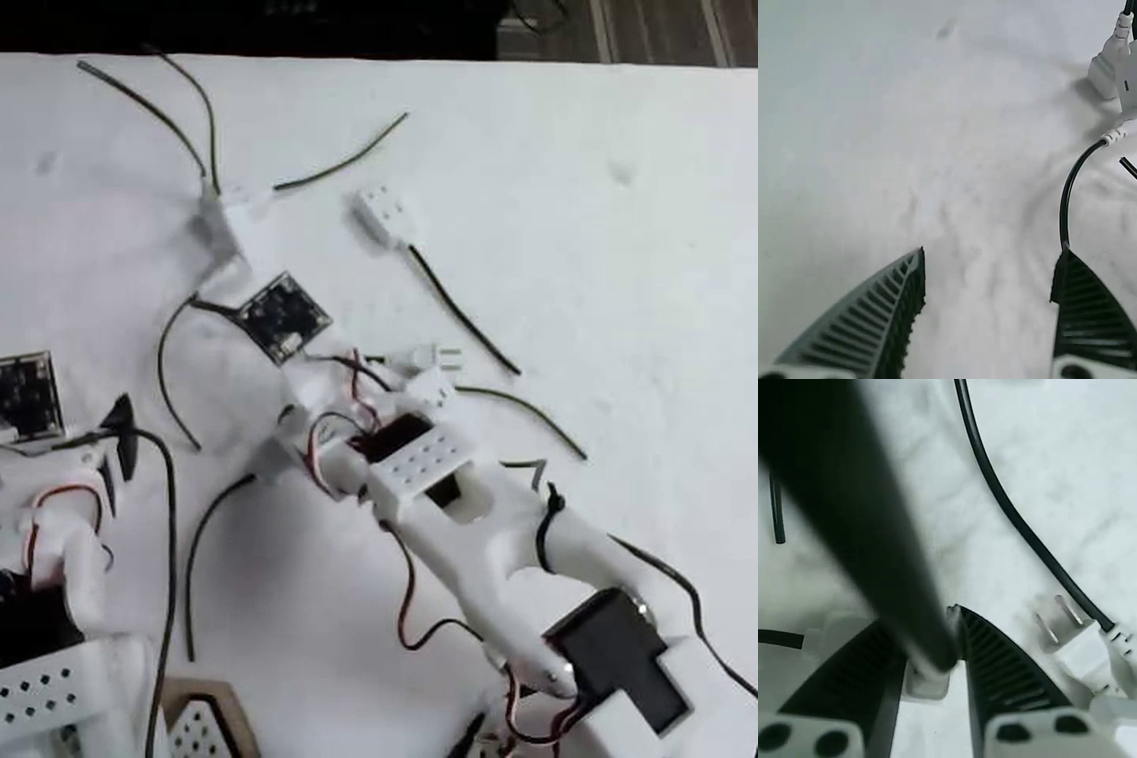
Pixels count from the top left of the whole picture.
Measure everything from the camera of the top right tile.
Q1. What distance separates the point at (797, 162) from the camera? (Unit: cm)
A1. 26.4 centimeters from the camera.

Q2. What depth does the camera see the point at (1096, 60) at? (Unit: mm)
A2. The depth is 261 millimeters.

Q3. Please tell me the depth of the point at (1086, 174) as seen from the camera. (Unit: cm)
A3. It's about 23.4 centimeters away.

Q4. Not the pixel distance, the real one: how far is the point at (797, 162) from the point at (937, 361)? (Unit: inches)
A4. 6.8 inches or so.

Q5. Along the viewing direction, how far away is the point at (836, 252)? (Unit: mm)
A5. The depth is 222 millimeters.

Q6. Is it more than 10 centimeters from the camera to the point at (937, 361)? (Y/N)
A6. Y.

